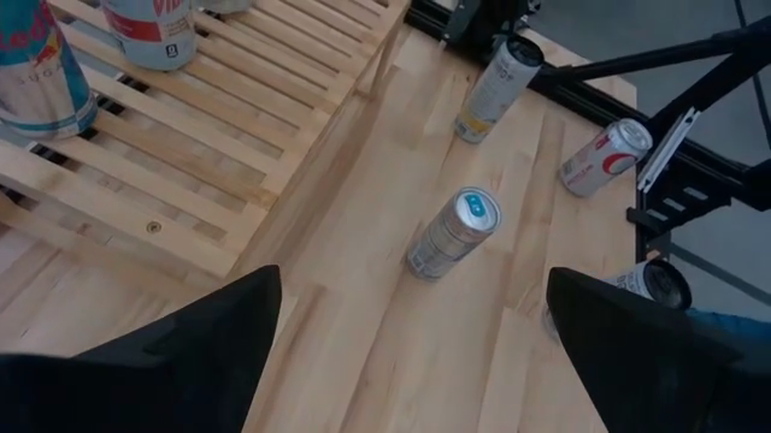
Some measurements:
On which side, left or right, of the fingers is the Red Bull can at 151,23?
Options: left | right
left
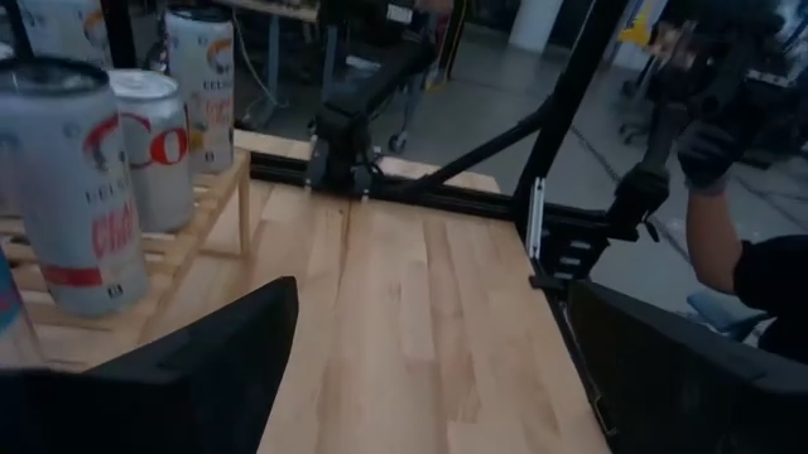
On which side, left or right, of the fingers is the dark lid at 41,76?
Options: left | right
left
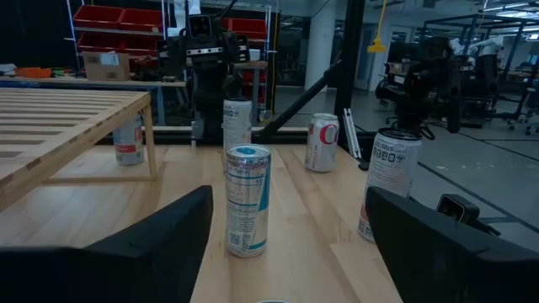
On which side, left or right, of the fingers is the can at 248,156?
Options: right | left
left
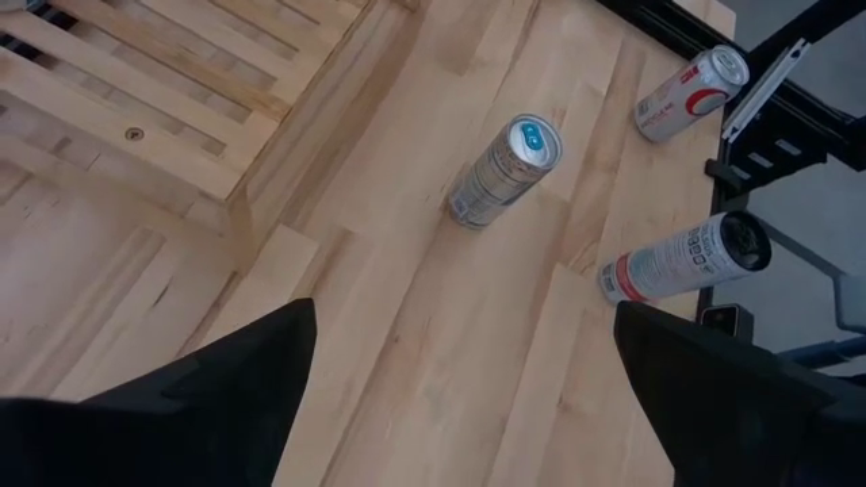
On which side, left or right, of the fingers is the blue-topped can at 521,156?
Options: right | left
right
